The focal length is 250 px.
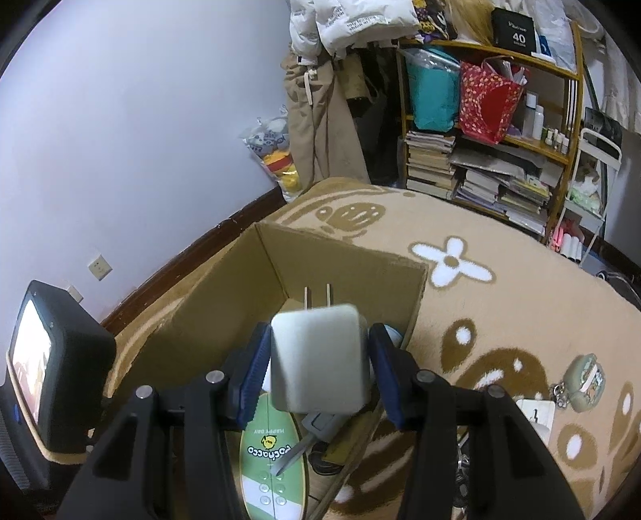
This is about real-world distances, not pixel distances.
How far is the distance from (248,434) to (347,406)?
0.133m

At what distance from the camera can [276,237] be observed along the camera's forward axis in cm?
20.0

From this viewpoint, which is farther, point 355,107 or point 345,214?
point 355,107

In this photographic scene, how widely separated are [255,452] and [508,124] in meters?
0.957

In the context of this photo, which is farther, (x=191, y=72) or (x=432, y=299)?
(x=191, y=72)

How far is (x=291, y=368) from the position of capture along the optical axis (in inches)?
4.12

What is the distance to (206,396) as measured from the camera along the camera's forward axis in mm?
63

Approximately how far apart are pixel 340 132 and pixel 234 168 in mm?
497

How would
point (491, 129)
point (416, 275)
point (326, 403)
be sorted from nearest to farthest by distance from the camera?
point (326, 403)
point (416, 275)
point (491, 129)

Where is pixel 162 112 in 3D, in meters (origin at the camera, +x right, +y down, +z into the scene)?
(-0.609, -0.576, 0.688)

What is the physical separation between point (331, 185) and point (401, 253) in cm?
25.6

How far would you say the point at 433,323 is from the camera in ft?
0.731

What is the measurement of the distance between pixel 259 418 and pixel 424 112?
933 mm

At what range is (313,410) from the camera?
97 mm

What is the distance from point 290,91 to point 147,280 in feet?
3.332

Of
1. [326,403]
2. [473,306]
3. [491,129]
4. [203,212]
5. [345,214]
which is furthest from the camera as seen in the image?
[203,212]

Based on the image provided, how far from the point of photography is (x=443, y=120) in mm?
689

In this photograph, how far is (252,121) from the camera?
965mm

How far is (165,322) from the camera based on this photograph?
0.464 feet

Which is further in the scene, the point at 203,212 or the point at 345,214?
the point at 203,212

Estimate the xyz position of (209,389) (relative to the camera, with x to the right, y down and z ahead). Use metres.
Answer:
(-0.036, 0.042, 0.067)

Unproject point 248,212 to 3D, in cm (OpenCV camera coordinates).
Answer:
(-35.5, -23.8, 118.1)

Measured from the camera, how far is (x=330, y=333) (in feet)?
0.350
